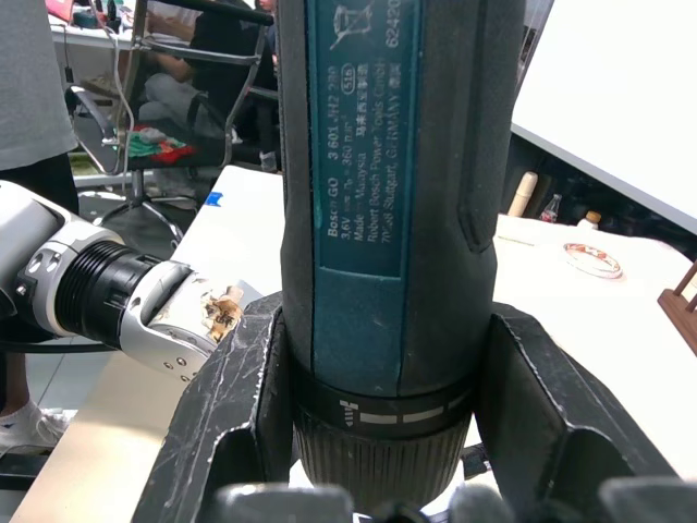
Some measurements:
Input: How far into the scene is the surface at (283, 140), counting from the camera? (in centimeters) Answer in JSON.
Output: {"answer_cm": 6.5}
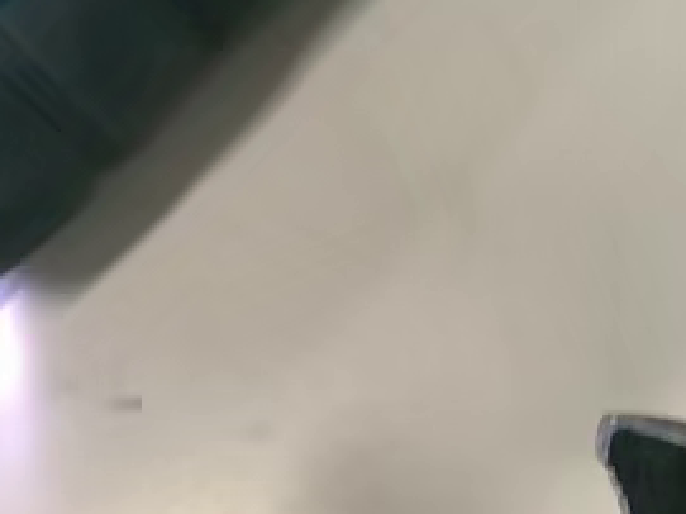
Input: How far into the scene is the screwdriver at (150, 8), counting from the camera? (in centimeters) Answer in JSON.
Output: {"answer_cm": 14.2}
